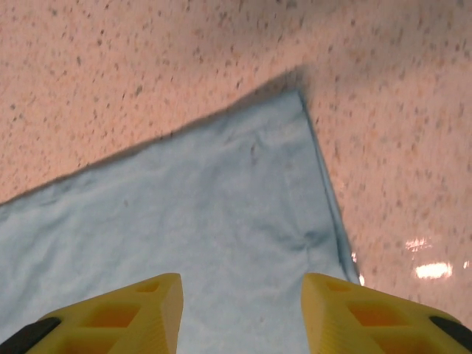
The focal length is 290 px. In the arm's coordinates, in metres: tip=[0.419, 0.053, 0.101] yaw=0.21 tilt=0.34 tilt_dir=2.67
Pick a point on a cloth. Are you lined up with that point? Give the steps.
Cloth: pixel (225, 204)
Spot straight below the gripper: (279, 202)
Error right in the picture ≈ -0.035 m
Error up in the picture ≈ -0.004 m
Picture right, in the arm's axes = (cos(yaw), sin(yaw)) = (cos(0.21), sin(0.21)) = (0.978, 0.208)
Picture up, in the arm's axes = (-sin(yaw), cos(yaw)) = (-0.208, 0.978)
Move = error right * picture right + error up * picture up = -0.035 * (0.978, 0.208) + (-0.004) * (-0.208, 0.978) = (-0.033, -0.011) m
Goal = tip + move = (0.419, 0.053) + (-0.033, -0.011) = (0.386, 0.042) m
Length of the move = sqrt((-0.033)^2 + (-0.011)^2) = 0.035 m
Lined up (within 0.02 m)? 0.035 >= 0.02, so no
